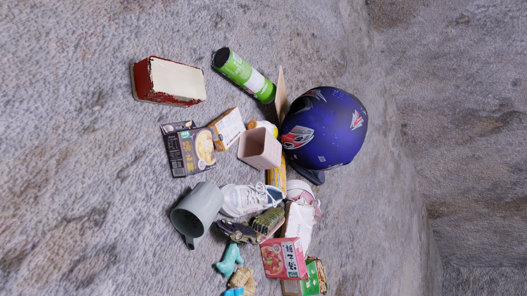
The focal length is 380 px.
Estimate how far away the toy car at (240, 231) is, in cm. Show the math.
Edges: (216, 225), (264, 237)
True size across the line of sight ~ 12.6 cm
Size in pixels = sqrt((264 - 216)**2 + (237 - 225)**2) = 49 px
Distance from the camera = focal length * true size / size in pixels = 380 * 12.6 / 49 = 97.7 cm
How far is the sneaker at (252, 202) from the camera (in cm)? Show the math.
Edges: (223, 200), (285, 197)
True size across the line of sight ~ 16.6 cm
Size in pixels = sqrt((285 - 223)**2 + (200 - 197)**2) = 62 px
Distance from the camera = focal length * true size / size in pixels = 380 * 16.6 / 62 = 101.7 cm
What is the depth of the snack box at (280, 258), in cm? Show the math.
Edges: (262, 258), (305, 258)
True size across the line of sight ~ 12.1 cm
Size in pixels = 305 - 262 = 43 px
Distance from the camera = focal length * true size / size in pixels = 380 * 12.1 / 43 = 106.9 cm
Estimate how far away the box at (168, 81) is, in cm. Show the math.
Edges: (130, 76), (205, 87)
True size across the line of sight ~ 17.0 cm
Size in pixels = sqrt((205 - 130)**2 + (87 - 76)**2) = 76 px
Distance from the camera = focal length * true size / size in pixels = 380 * 17.0 / 76 = 85.0 cm
